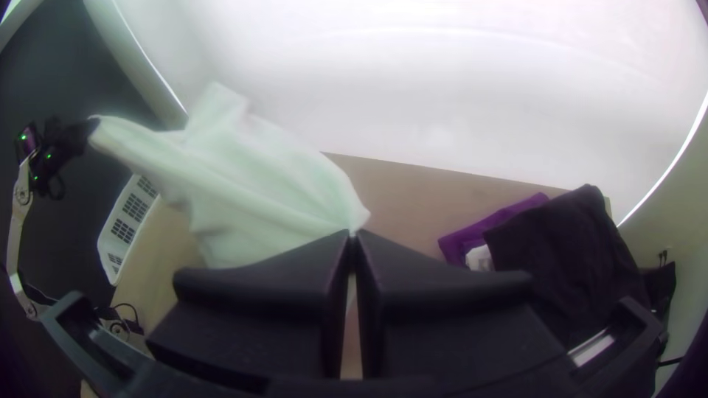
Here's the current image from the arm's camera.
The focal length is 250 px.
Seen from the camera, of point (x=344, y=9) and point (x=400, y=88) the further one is point (x=400, y=88).
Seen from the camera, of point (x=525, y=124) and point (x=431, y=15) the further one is point (x=525, y=124).
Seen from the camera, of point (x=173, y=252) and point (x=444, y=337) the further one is point (x=173, y=252).
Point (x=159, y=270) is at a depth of 49.1 centimeters.
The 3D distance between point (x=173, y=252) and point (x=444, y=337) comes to 71.7 centimeters.
